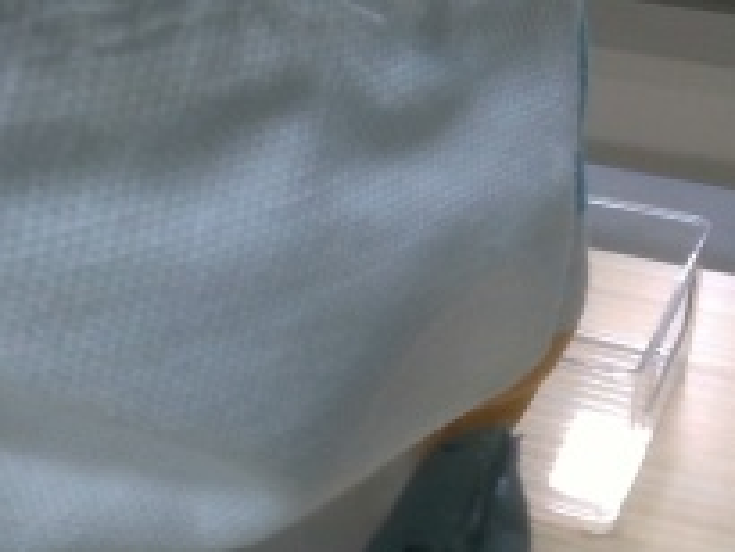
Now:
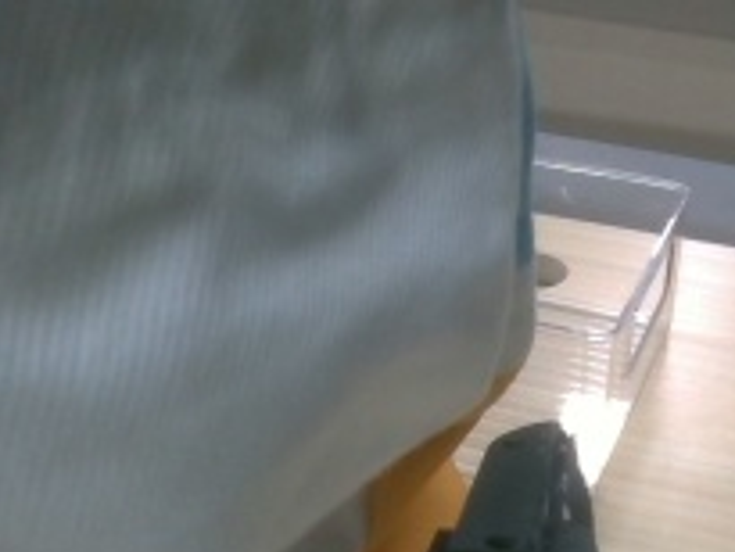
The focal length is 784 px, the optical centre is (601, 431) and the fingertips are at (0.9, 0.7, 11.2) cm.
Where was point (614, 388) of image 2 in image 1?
[636, 421]
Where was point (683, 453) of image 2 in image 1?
[702, 487]
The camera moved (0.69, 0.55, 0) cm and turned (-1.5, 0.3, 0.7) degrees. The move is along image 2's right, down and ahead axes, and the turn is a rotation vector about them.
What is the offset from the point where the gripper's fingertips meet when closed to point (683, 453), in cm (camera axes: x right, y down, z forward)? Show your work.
Same point in image 1: (702, 487)
Lens distortion: small
Without the rotation = (702, 487) rotated by (1.5, -0.3, -0.7) degrees = (698, 465)
Disparity in x = 698 - 683 = 15 px
Pixels from centre = 698 - 601 = 97 px
Depth = (focal length × move right - pixels from centre × move ahead) / disparity = (784 × 0.69 - 97 × 0) / 15 = (540.96 - 0) / 15 = 540.96 / 15 = 36.1 cm
Right of the camera = (x - centre x) × depth / focal length = (683 - 601) × 36.1 / 784 = 3.8 cm
Down from the camera = (y - centre y) × depth / focal length = (453 - 431) × 36.1 / 784 = 1.0 cm
From the fingertips = (right, down, depth) - fingertips = (3.8, 1.0, 36.1) - (0.9, 0.7, 11.2) = (2.9, 0.3, 24.9) cm
If I closed now, would that point be between the fingertips? no
